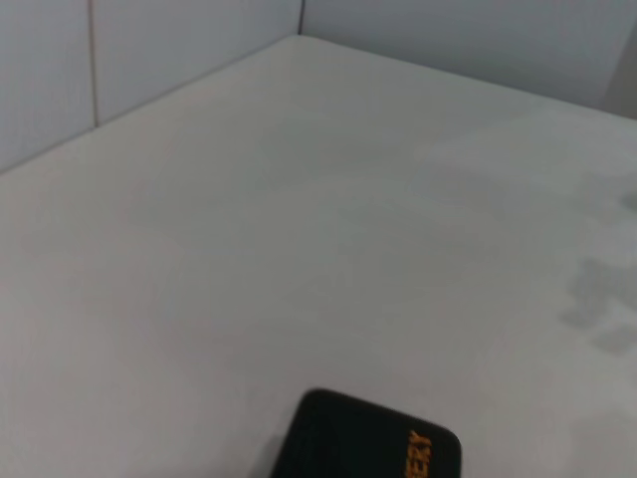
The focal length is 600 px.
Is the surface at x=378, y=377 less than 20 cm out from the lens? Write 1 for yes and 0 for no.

0

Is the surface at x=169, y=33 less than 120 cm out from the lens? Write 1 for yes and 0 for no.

1

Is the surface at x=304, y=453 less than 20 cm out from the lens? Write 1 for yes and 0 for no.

0

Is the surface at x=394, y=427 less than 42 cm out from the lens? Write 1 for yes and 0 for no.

1

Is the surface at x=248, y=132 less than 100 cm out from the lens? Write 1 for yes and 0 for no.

1

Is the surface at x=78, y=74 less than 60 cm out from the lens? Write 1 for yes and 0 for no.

1

